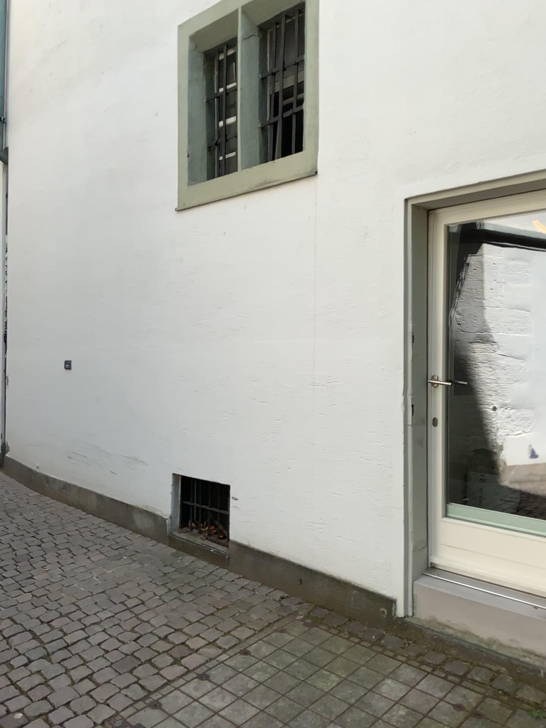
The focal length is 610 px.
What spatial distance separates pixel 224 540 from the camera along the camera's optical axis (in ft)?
13.1

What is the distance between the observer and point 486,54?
2.67 metres

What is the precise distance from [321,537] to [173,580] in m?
0.99

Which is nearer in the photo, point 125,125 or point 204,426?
point 204,426

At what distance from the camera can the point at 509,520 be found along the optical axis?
289 cm

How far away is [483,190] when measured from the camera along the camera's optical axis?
2.70m

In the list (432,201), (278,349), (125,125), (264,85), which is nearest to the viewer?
(432,201)

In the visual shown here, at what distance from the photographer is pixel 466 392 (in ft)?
12.8

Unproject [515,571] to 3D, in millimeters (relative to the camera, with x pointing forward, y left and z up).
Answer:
(2777, -1104, -962)

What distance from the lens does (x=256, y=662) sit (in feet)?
9.02

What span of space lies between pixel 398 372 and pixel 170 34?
9.93 ft

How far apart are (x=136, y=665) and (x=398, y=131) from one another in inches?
112

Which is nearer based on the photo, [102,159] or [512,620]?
[512,620]

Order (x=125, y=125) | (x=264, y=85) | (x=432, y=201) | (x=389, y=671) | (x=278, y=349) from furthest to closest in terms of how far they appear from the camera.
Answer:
(x=125, y=125) > (x=264, y=85) > (x=278, y=349) > (x=432, y=201) > (x=389, y=671)

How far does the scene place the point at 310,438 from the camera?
11.1 ft

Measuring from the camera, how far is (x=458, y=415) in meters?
3.94

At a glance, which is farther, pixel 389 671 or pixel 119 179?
pixel 119 179

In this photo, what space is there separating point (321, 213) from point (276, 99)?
0.99 meters

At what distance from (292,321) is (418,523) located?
1.29 meters

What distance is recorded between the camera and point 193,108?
14.1 ft

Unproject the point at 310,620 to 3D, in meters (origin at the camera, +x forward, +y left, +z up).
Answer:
(3.11, -0.18, -1.33)

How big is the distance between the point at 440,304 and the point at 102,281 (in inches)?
114

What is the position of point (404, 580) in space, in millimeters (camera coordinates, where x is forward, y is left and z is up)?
(3000, -643, -1082)
